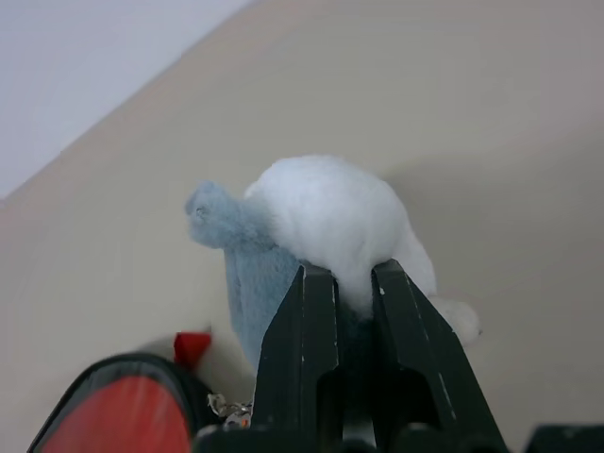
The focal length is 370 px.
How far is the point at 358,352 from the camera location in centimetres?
7.7

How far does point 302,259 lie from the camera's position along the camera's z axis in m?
0.09

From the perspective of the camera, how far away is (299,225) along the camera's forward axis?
8.9cm

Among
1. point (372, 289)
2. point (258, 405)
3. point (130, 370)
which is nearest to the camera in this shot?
point (258, 405)

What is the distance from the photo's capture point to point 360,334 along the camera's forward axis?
0.256 feet

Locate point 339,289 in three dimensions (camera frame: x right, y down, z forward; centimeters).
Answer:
(0.9, 1.3, 7.9)

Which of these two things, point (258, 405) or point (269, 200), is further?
point (269, 200)

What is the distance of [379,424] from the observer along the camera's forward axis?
0.07m

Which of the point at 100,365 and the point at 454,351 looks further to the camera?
the point at 100,365

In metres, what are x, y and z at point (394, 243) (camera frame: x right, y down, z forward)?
(0.023, 0.004, 0.089)

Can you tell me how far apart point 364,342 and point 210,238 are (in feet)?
0.15

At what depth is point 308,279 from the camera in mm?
76

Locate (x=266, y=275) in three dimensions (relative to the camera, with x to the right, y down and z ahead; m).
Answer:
(-0.008, 0.012, 0.095)

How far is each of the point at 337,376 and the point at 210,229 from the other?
0.167 ft

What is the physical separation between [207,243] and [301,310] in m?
0.04

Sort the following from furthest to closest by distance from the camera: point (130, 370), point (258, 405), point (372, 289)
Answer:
point (130, 370), point (372, 289), point (258, 405)

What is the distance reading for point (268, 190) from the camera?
100 millimetres

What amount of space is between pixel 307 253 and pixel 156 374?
0.16m

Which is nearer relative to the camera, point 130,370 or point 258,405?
point 258,405

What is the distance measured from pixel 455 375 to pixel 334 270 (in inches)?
1.20

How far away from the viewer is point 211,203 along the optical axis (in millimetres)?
98

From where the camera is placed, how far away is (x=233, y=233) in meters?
0.10

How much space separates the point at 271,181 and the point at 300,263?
0.03 m
